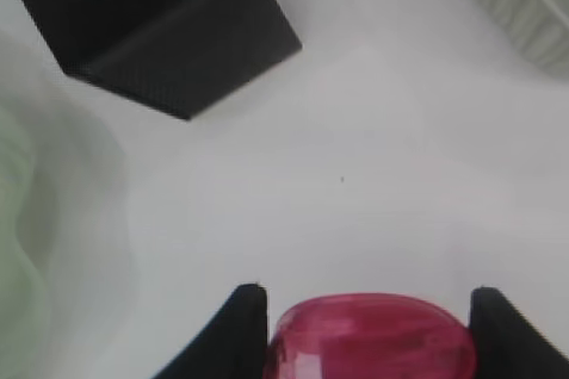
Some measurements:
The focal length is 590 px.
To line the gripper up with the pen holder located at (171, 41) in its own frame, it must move 4.3cm up.
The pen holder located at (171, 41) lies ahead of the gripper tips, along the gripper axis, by 10.6cm.
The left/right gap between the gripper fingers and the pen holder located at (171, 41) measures 6.8cm to the left.
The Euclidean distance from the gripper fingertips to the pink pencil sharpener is 2.4cm.
